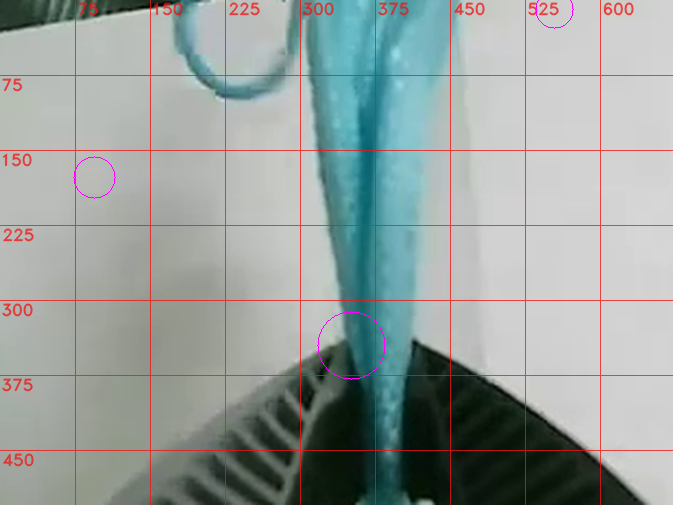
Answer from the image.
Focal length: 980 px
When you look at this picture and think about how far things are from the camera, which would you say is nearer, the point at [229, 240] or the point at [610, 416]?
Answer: point at [610, 416]
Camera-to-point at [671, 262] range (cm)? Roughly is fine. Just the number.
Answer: 33
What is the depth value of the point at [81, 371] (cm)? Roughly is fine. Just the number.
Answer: 38
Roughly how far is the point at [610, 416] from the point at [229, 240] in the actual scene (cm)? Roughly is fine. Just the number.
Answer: 16
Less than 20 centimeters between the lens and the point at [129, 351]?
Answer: no
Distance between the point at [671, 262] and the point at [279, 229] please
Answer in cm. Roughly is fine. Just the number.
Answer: 15
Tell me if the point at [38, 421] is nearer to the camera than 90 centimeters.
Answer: yes
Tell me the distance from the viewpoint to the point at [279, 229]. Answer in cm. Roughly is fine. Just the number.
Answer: 39
